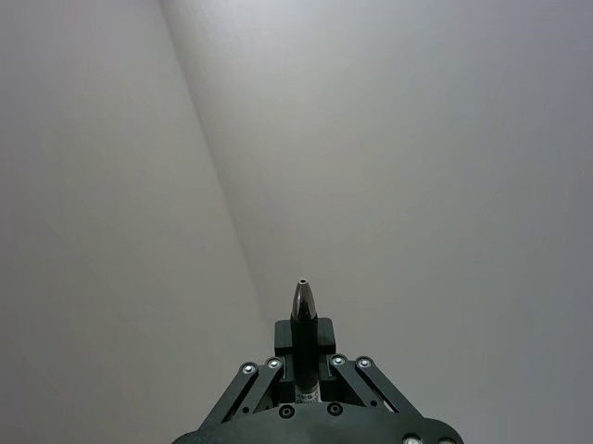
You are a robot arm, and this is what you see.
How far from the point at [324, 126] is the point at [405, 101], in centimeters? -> roughly 12.2 centimeters
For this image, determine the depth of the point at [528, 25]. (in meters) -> roughly 0.280 meters
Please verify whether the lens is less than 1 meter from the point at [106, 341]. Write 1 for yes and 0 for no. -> 1
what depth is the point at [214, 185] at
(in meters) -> roughly 0.839 meters
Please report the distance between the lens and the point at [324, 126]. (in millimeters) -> roughly 471 millimeters
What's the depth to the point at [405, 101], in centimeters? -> roughly 37.4 centimeters
